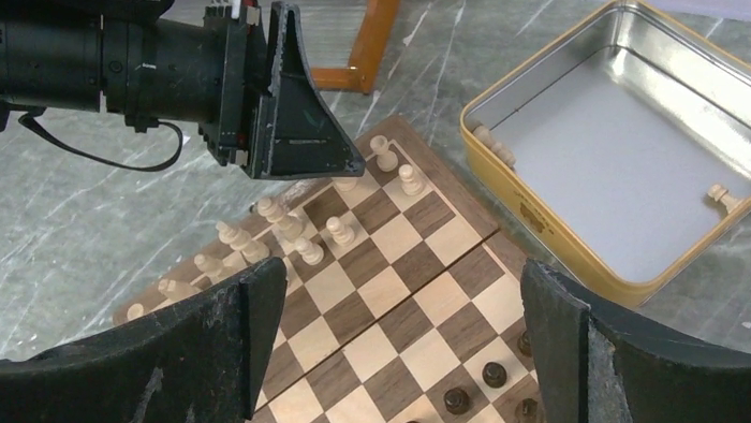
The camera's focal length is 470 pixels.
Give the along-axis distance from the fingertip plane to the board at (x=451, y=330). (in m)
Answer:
Approx. 0.061 m
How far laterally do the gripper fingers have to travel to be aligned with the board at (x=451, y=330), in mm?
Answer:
Right: 26 mm
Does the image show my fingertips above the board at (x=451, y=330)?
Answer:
Yes
